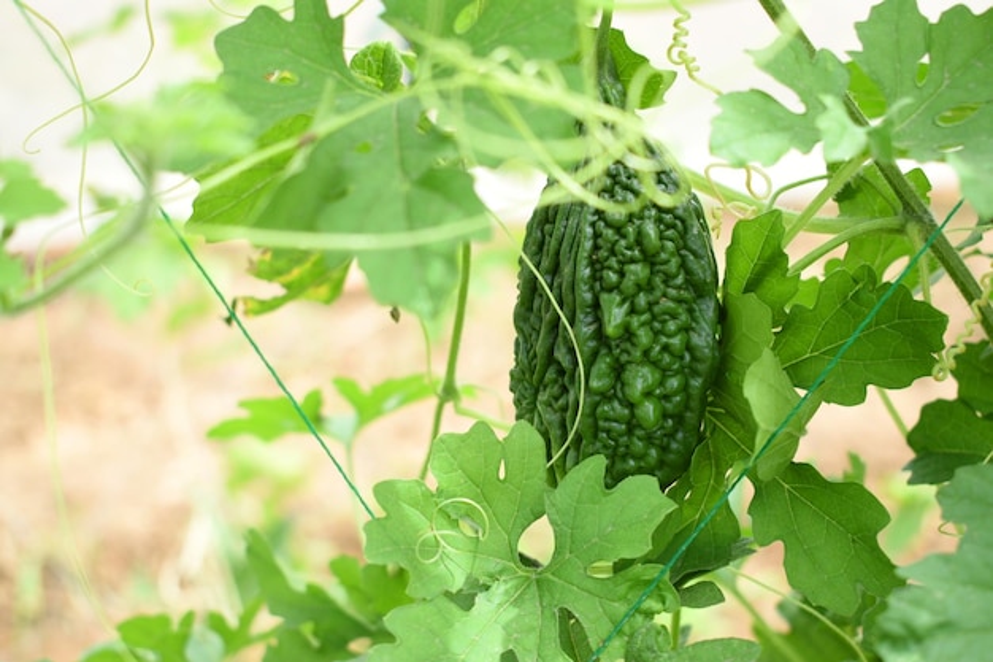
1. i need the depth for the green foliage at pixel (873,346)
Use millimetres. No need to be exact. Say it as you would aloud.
Nine hundred four millimetres.
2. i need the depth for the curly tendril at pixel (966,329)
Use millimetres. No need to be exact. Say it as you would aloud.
Nine hundred eighty-five millimetres.
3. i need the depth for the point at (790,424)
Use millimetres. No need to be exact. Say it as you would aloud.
Eight hundred sixty-nine millimetres.
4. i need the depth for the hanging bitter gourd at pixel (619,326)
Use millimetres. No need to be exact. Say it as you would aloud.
Eight hundred eighty millimetres.
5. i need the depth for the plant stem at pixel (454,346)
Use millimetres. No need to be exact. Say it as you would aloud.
Nine hundred ninety-five millimetres.
